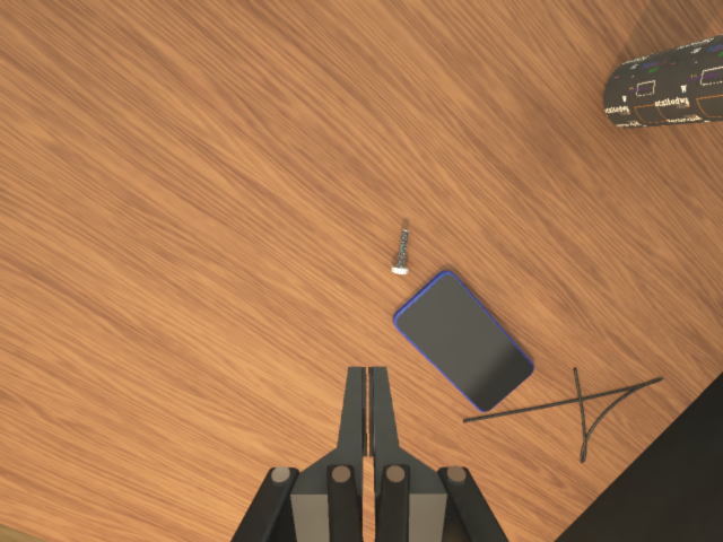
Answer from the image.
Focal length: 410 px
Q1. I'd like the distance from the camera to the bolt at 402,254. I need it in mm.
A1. 338

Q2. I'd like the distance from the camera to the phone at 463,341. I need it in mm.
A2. 372

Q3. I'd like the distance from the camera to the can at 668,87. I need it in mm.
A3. 276

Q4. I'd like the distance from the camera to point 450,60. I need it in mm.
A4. 312

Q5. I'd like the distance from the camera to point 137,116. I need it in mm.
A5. 289

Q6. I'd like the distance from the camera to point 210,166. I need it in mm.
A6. 306

